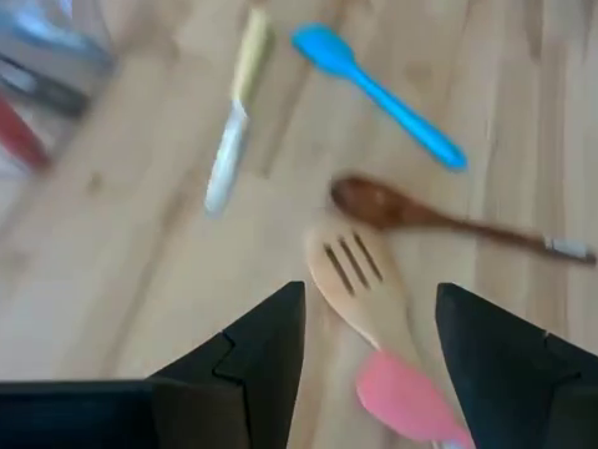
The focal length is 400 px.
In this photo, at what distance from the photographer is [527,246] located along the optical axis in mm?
309

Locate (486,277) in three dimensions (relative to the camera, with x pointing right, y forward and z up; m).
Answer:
(0.146, 0.301, -0.041)

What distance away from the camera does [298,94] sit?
1.212 feet

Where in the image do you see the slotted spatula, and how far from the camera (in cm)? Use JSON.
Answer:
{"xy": [355, 277], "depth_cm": 29.6}

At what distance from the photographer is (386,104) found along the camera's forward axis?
1.187 feet

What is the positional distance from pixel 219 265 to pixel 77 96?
19.7 centimetres

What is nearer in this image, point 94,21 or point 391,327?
point 391,327

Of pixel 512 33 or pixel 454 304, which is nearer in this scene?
pixel 454 304

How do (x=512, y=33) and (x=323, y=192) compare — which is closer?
(x=323, y=192)

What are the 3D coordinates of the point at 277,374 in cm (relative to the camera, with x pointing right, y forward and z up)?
(-0.4, 7.7, -2.9)

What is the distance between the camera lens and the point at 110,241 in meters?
0.309

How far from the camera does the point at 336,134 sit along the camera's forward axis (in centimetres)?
35.3

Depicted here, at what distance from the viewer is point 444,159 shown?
0.339 meters

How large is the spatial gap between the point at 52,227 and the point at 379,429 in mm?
274

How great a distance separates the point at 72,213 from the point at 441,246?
283mm

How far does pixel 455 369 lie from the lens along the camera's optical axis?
0.296 feet

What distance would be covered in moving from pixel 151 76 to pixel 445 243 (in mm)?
295

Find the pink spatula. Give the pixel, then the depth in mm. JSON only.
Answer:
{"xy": [405, 399], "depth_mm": 253}

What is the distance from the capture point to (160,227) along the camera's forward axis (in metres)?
0.314
